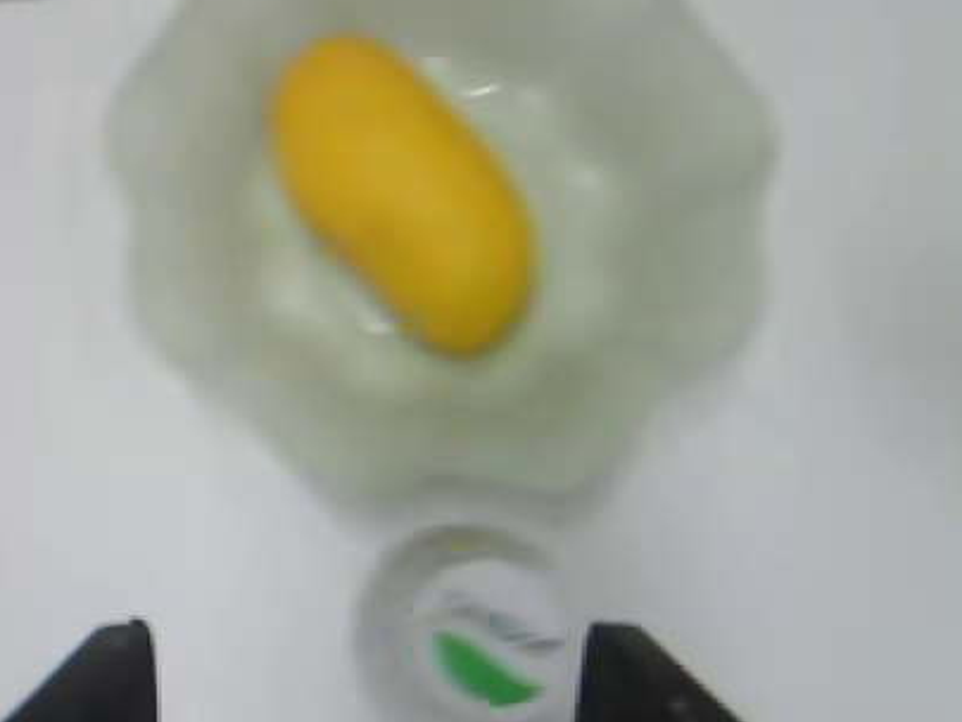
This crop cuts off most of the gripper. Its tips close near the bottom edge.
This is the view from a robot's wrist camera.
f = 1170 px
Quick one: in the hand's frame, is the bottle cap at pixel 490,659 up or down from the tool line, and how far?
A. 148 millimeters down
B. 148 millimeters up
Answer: A.
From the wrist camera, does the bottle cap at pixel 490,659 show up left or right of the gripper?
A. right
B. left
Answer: A.
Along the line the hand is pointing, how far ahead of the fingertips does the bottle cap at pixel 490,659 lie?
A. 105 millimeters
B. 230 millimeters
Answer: B.
